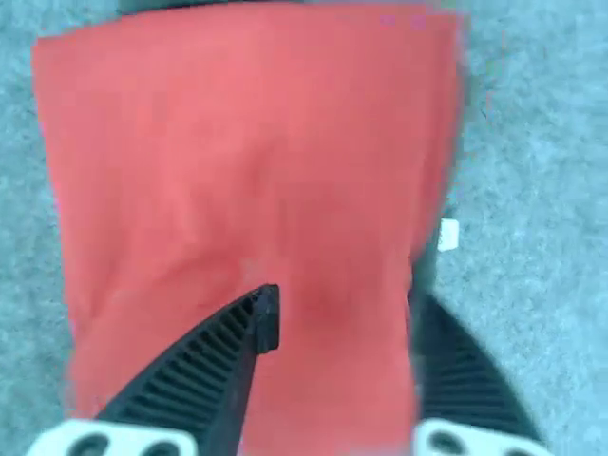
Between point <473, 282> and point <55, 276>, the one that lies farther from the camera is point <473, 282>.
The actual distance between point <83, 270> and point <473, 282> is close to 197 mm.
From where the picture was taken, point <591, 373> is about 274 mm away.
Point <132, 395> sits 83 mm from the camera.
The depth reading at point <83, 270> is 178 mm.
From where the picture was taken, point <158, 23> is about 167 mm away.
